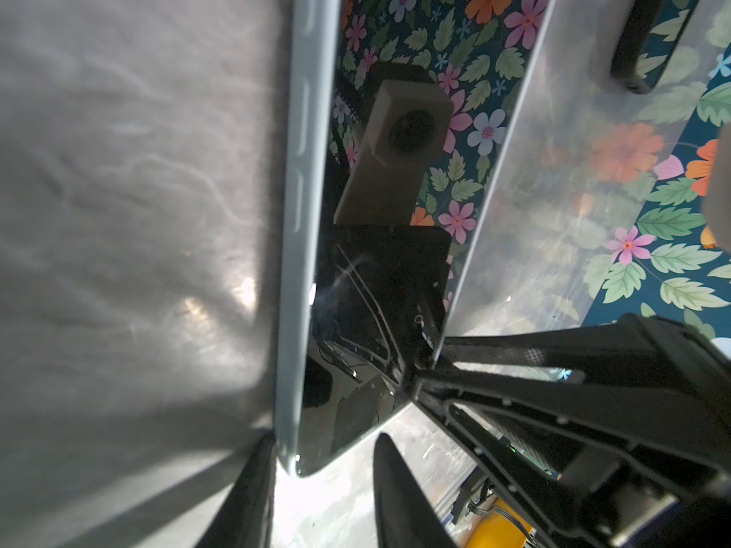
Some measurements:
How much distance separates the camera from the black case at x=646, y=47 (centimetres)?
17.0 centimetres
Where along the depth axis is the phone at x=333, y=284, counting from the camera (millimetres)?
80 millimetres
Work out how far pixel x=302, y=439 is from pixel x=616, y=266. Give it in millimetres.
688 millimetres
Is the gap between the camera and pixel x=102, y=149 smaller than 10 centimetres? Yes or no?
Yes
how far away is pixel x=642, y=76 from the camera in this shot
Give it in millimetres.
184 millimetres
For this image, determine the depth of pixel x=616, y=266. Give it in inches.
23.7 inches
